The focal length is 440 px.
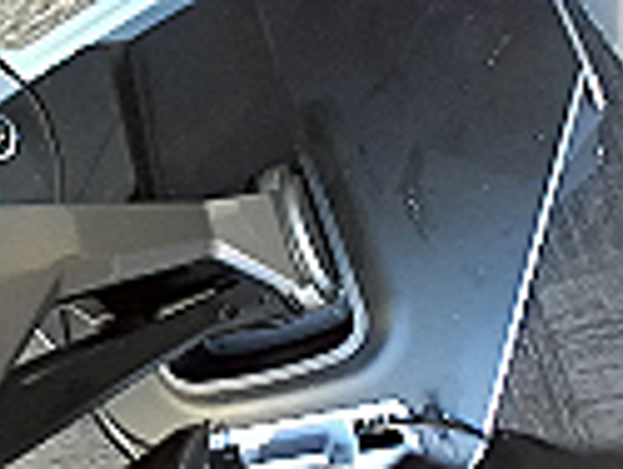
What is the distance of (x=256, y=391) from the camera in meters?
0.42

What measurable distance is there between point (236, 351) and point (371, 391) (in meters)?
0.15

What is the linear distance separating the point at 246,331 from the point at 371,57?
29.5 cm

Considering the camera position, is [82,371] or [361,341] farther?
[361,341]

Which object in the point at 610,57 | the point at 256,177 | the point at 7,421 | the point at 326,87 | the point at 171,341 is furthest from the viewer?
the point at 610,57

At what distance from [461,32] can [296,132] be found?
168 millimetres

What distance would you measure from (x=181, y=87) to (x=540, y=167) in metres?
0.38

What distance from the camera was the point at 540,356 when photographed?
2.184 ft

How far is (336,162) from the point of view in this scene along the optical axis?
1.339 feet

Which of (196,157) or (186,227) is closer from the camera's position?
(186,227)

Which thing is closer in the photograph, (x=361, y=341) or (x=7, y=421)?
(x=7, y=421)

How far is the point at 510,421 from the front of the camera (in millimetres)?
682

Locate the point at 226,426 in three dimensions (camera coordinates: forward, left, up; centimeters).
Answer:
(42.7, 8.5, -19.2)

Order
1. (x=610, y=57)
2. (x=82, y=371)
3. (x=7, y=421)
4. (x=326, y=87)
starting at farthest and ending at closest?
(x=610, y=57) > (x=326, y=87) > (x=82, y=371) > (x=7, y=421)

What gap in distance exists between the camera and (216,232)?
0.25 metres

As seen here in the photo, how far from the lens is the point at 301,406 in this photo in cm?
40.8

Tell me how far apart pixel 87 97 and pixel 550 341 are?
70.8 centimetres

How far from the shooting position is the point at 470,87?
0.38 m

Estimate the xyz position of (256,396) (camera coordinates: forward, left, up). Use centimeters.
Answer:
(41.9, 5.4, -15.8)

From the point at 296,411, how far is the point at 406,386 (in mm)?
105

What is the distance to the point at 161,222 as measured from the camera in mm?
205

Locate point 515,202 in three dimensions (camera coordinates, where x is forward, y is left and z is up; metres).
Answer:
(0.369, -0.164, 0.026)

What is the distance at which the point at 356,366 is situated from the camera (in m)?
0.40
